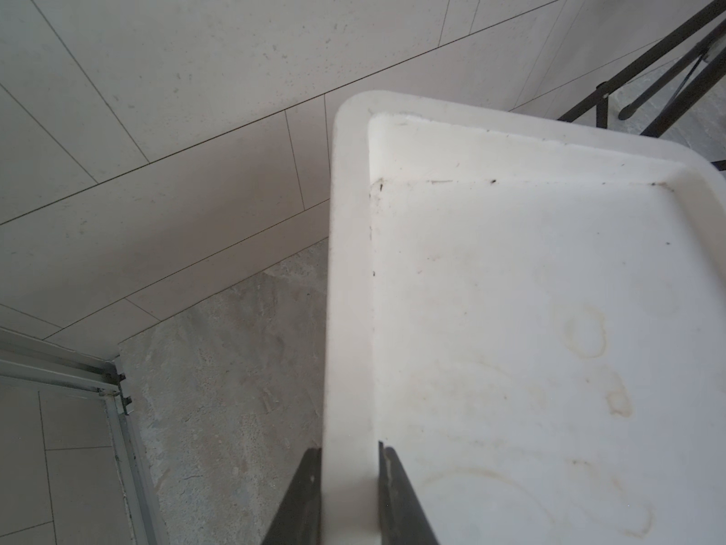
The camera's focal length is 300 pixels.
Looking at the spot at pixel (379,254) and the spot at pixel (610,202), the camera sits closer to the spot at pixel (379,254).
The camera depth at the spot at pixel (223,70) is 23.2 cm.
The vector from the spot at pixel (566,47) to the spot at pixel (694,283) has a length of 39.9 cm.
Between the spot at pixel (413,71) and the spot at pixel (502,489), the one more in the foreground is the spot at pixel (502,489).
For the spot at pixel (566,47) versus the spot at pixel (694,283), closer to the camera is the spot at pixel (694,283).
In the real scene, the spot at pixel (223,70) and the spot at pixel (413,71) are separated by 18.7 cm, point to point.
A string stretched from the spot at pixel (379,254) to the spot at pixel (610,202) would measure 12.3 cm.
